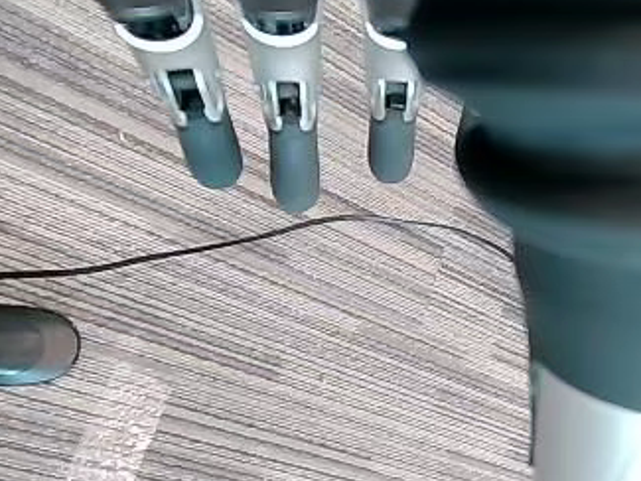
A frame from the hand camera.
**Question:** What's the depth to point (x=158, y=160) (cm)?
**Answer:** It's about 59.3 centimeters away.

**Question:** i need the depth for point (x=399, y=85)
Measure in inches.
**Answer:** About 5.7 inches from the camera.

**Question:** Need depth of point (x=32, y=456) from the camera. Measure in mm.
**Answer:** The depth is 541 millimeters.

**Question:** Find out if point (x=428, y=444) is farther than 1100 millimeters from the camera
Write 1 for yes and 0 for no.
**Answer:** 0

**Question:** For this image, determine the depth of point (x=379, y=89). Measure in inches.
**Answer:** Estimated at 5.8 inches.

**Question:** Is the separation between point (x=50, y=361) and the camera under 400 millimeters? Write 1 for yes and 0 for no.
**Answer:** 0

